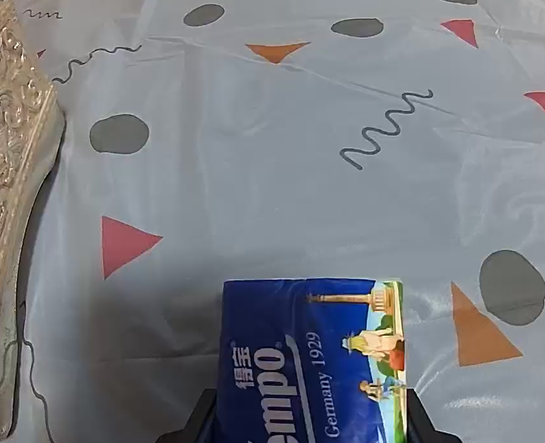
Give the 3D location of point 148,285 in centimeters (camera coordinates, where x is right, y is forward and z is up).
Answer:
(-4.8, 14.5, -2.3)

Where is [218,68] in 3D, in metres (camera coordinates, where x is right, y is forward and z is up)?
(-0.031, 0.209, 0.086)

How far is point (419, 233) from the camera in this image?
147 mm

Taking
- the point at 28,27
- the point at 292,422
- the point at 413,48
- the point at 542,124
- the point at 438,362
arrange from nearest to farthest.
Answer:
the point at 292,422 < the point at 438,362 < the point at 542,124 < the point at 413,48 < the point at 28,27

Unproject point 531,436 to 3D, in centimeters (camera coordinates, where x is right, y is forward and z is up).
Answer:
(9.1, 10.1, -7.2)

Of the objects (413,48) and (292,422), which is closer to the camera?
(292,422)

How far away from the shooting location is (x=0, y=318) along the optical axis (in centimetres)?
12.3

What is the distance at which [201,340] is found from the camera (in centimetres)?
13.2

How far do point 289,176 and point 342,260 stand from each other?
0.044 m

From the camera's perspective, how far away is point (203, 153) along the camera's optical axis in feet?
0.578

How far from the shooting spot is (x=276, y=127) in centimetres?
18.1

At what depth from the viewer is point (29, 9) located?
32.2 cm

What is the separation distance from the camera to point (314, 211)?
0.510 feet

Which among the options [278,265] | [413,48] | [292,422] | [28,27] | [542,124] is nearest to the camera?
[292,422]

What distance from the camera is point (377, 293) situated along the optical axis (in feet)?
0.357

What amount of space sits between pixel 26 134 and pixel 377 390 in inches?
6.85

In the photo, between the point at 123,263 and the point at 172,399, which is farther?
the point at 123,263

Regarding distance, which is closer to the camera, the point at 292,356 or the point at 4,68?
the point at 292,356

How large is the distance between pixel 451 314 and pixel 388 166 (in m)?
0.069

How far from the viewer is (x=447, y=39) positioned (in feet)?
0.702

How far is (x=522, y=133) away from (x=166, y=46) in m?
0.210

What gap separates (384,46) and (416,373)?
181 mm

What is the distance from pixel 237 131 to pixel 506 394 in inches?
6.18
